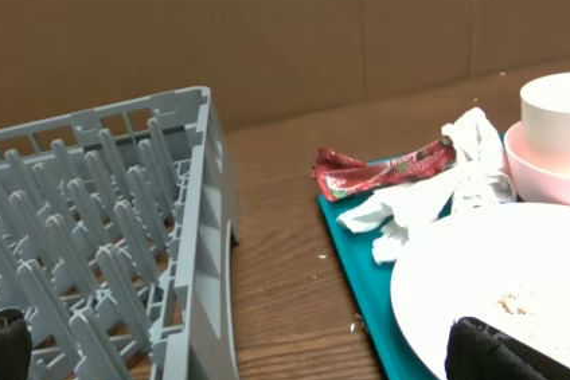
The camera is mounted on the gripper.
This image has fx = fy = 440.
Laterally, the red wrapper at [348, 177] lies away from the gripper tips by 10 centimetres right.
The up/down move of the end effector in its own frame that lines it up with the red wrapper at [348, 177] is 10 centimetres down.
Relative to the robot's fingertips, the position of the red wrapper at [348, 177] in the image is higher.
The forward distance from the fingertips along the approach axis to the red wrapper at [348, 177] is 29 centimetres.
